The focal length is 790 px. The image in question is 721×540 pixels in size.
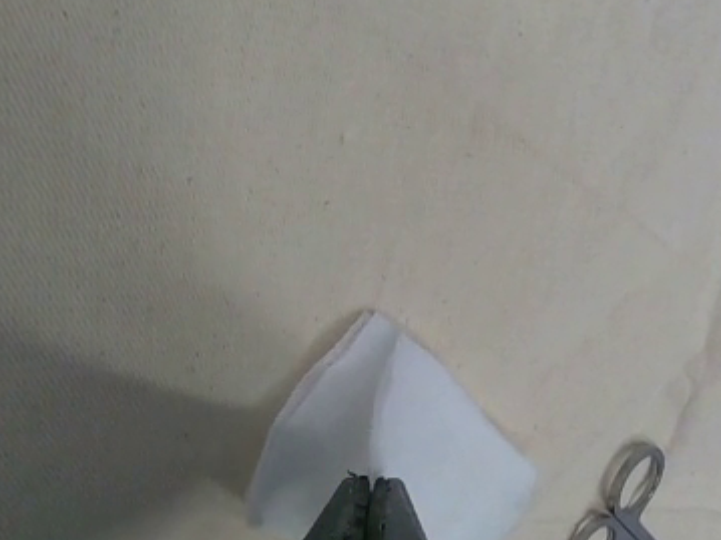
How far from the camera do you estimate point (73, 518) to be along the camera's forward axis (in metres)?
0.132

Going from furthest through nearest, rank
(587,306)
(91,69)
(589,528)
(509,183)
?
(589,528)
(587,306)
(509,183)
(91,69)

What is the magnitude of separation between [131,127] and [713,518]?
0.910 ft

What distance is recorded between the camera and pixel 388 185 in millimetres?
150

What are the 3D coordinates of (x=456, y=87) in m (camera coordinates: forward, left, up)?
(0.153, -0.019, 0.034)

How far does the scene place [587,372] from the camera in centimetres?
20.9

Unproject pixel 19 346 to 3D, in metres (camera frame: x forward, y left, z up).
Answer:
(0.119, 0.050, -0.012)

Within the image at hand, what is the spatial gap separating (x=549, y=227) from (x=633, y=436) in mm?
92

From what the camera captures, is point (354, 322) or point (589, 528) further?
point (589, 528)

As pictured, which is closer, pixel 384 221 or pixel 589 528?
pixel 384 221

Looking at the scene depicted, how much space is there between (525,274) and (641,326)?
5.8 centimetres

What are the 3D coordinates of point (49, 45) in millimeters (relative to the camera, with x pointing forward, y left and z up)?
(110, 41, 29)

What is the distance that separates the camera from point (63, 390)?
0.408 ft

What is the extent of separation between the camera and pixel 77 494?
131 mm

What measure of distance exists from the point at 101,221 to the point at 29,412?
32 mm

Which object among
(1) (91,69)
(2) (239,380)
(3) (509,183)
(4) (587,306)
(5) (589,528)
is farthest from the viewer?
(5) (589,528)

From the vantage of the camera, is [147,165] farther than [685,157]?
No

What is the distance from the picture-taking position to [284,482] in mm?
155

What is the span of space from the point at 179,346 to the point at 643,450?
0.170 metres

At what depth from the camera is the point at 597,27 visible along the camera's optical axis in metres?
0.170

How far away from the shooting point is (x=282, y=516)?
0.157 meters

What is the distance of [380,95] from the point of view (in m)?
0.143

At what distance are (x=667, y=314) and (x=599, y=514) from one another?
0.225 ft
